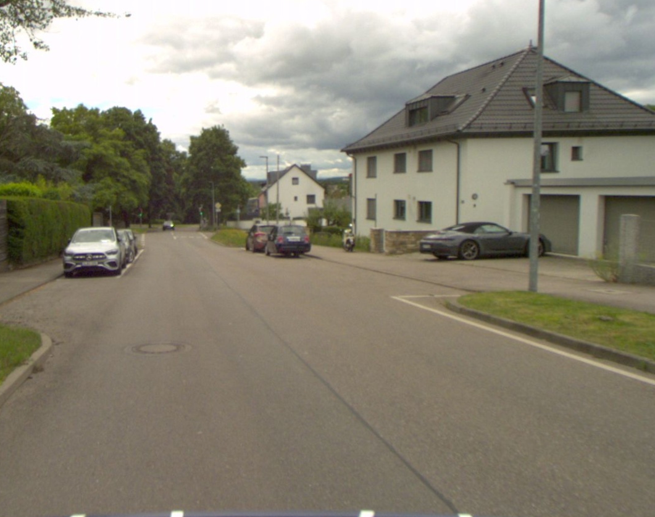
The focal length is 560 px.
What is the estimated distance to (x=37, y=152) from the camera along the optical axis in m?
37.7

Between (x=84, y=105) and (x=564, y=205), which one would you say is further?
(x=84, y=105)

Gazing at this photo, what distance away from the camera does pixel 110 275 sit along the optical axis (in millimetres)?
18079

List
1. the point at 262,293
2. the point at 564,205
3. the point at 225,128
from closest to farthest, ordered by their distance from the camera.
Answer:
1. the point at 262,293
2. the point at 564,205
3. the point at 225,128

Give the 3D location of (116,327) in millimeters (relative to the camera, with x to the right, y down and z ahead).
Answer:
(-3532, 1173, 8828)

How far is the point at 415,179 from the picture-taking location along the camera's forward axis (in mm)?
33934

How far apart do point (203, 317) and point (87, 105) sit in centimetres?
6935

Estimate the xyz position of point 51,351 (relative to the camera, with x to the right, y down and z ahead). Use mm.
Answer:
(-3680, 1275, 6883)

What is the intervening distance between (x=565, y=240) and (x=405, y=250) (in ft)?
19.2

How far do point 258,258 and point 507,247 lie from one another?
12035mm

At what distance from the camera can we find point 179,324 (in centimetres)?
976

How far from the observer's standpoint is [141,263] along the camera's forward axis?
922 inches

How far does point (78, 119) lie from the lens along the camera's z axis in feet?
217

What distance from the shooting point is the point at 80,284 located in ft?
50.0

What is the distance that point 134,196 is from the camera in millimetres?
63774

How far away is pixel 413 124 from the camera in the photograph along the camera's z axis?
36.2 meters

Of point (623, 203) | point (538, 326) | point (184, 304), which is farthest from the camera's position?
point (623, 203)

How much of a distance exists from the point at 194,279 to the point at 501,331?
10.2m

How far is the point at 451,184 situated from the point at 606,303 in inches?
740

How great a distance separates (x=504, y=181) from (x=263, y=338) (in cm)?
2333

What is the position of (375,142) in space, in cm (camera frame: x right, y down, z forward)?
(260, -773, 3913)

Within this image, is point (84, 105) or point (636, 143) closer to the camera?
point (636, 143)

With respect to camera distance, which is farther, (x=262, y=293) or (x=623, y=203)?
(x=623, y=203)
